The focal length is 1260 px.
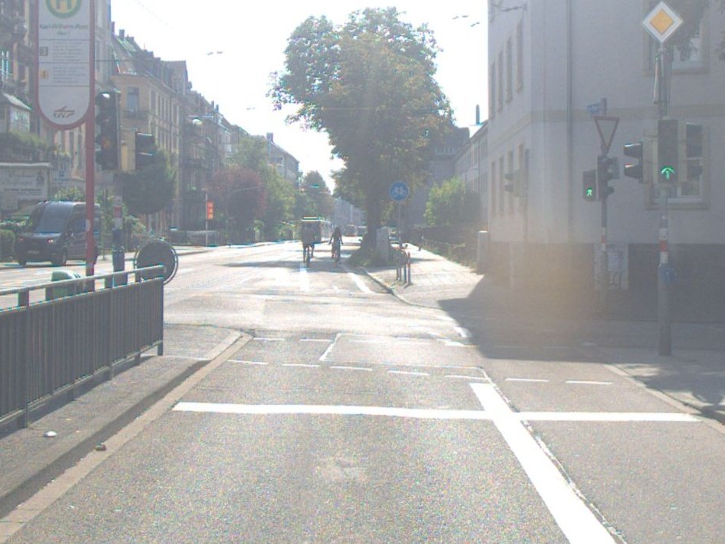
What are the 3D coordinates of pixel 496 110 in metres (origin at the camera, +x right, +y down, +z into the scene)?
(4.24, -4.84, 39.38)

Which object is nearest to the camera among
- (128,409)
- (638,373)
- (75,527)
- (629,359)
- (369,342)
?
(75,527)

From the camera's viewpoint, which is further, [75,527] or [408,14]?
[408,14]

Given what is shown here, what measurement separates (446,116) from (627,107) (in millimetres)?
40303

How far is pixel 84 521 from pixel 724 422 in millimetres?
6174

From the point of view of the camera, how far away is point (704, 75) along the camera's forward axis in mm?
28710

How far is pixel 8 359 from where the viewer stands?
8604 mm

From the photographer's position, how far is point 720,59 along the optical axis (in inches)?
949

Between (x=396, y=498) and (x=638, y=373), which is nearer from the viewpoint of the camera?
(x=396, y=498)

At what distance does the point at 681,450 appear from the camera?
30.6ft

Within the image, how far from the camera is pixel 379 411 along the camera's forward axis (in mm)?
11156

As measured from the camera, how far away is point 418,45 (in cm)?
6985

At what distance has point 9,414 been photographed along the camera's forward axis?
867 centimetres

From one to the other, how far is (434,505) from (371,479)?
818 mm

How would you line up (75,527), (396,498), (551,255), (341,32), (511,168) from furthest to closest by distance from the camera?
(341,32) → (511,168) → (551,255) → (396,498) → (75,527)

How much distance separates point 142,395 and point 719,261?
2033cm

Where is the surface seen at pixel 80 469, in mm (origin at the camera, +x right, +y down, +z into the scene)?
(-1838, 1224, 8275)

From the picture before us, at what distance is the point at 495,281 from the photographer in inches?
1348

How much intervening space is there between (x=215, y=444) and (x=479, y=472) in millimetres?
2150

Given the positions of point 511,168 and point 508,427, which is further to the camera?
point 511,168

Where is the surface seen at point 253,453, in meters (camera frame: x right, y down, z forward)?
(-0.77, 1.23, 9.02)

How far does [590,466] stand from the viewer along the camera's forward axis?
8813mm

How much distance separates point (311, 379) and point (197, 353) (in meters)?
2.57
